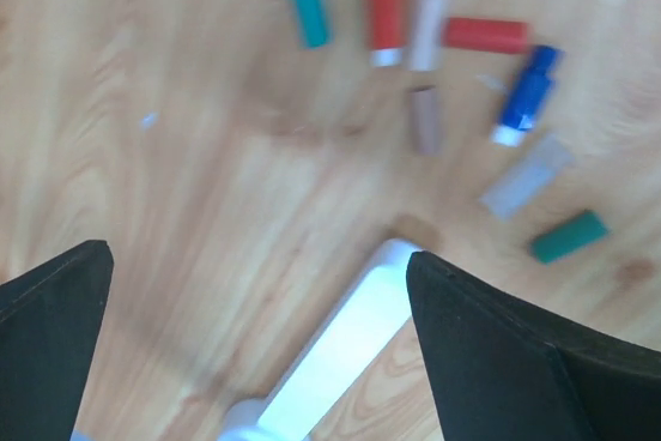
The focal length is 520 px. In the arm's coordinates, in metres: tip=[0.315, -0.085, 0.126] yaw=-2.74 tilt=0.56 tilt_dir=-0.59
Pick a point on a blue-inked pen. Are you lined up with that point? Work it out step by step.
Blue-inked pen: pixel (533, 86)
Going straight down, the gripper lands at: (338, 139)
Gap right in the image ≈ 0.078 m
Gap up in the image ≈ 0.035 m
Image right, in the arm's axes = (cos(yaw), sin(yaw)) = (cos(-2.74), sin(-2.74)) = (-0.920, -0.391)
Image up, in the arm's axes = (-sin(yaw), cos(yaw)) = (0.391, -0.920)
Move = gap right × image right + gap up × image up = 0.078 × (-0.920, -0.391) + 0.035 × (0.391, -0.920) = (-0.058, -0.063) m
Goal = tip + move = (0.315, -0.085) + (-0.058, -0.063) = (0.257, -0.148) m
Distance to move = √((-0.058)² + (-0.063)²) = 0.086 m
Lined up (within 0.02 m)? 0.086 ≥ 0.02, so no
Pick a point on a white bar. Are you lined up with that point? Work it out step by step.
White bar: pixel (535, 170)
Going straight down, the gripper lands at: (338, 139)
Gap right in the image ≈ 0.087 m
Gap up in the image ≈ -0.002 m
Image right, in the arm's axes = (cos(yaw), sin(yaw)) = (cos(-2.74), sin(-2.74)) = (-0.920, -0.391)
Image up, in the arm's axes = (-sin(yaw), cos(yaw)) = (0.391, -0.920)
Move = gap right × image right + gap up × image up = 0.087 × (-0.920, -0.391) + (-0.002) × (0.391, -0.920) = (-0.081, -0.032) m
Goal = tip + move = (0.315, -0.085) + (-0.081, -0.032) = (0.234, -0.117) m
Distance to move = √((-0.081)² + (-0.032)²) = 0.087 m
Lined up (within 0.02 m)? 0.087 ≥ 0.02, so no
